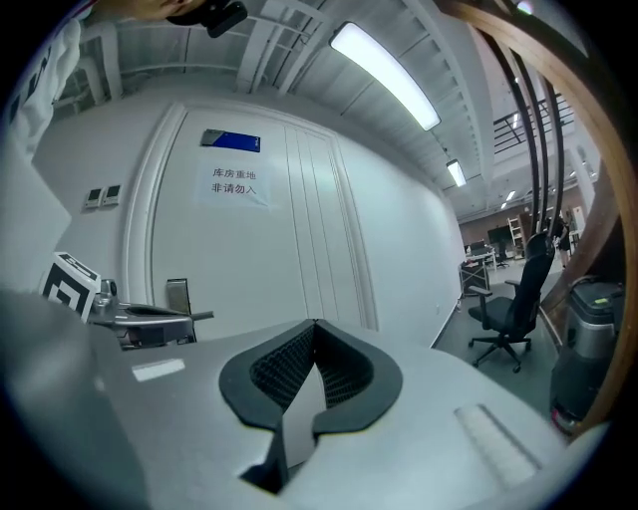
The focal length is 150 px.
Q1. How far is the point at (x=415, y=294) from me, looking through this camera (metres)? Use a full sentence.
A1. The point at (x=415, y=294) lies at roughly 1.108 m from the camera.

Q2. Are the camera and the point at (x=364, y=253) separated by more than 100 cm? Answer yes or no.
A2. no

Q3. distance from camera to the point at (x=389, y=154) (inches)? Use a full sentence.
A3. The camera is separated from the point at (x=389, y=154) by 57.4 in.

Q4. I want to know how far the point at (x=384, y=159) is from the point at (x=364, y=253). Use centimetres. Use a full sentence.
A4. Going straight from the point at (x=384, y=159) to the point at (x=364, y=253) covers 116.2 cm.

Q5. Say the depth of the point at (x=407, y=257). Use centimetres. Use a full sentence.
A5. From the lens, the point at (x=407, y=257) is about 113.4 cm away.

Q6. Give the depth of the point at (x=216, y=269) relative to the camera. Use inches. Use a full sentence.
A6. The z-distance from the camera to the point at (x=216, y=269) is 18.2 in.

